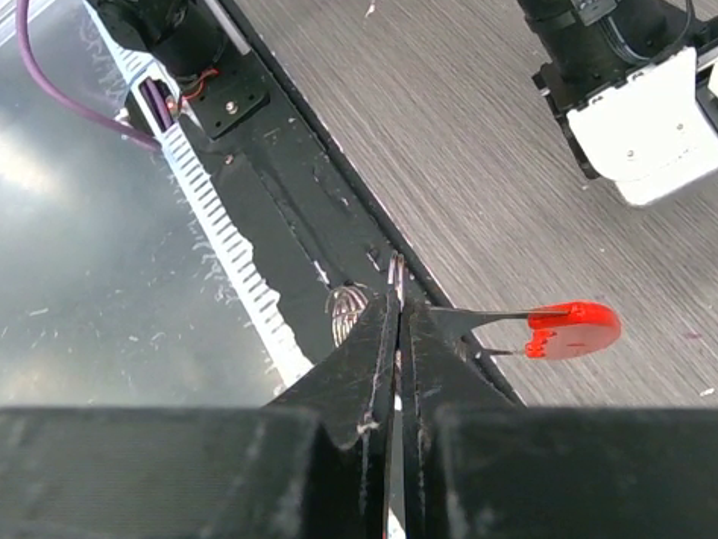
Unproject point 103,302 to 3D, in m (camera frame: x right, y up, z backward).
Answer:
(-0.229, -0.030, -0.558)

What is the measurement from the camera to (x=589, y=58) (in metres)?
0.272

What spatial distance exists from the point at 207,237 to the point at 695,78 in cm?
41.1

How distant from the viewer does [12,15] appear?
0.753 meters

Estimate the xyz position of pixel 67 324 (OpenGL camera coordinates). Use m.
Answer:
(-0.266, -0.049, -0.568)

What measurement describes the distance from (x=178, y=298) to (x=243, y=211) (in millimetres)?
93

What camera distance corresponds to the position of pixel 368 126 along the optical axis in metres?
0.504

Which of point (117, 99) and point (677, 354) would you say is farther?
point (117, 99)

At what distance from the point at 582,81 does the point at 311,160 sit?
277 mm

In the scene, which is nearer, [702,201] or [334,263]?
[702,201]

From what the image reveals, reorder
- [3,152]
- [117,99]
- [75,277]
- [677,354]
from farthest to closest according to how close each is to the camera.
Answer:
[3,152] → [117,99] → [75,277] → [677,354]

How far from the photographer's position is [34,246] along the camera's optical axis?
2.023ft

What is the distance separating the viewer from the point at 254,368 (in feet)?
1.571

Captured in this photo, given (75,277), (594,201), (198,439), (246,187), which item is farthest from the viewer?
(75,277)

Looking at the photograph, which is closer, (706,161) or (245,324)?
(706,161)

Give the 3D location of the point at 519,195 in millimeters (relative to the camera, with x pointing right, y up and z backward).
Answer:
(120, 55, -433)

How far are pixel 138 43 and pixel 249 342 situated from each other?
275 mm

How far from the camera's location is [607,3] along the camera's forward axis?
25.2 cm

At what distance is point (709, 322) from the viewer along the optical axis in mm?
360

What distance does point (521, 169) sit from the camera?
17.26 inches

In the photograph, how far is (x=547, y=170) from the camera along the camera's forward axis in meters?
0.430

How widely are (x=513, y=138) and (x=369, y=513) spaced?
423 mm

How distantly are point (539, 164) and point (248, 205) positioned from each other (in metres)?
0.250
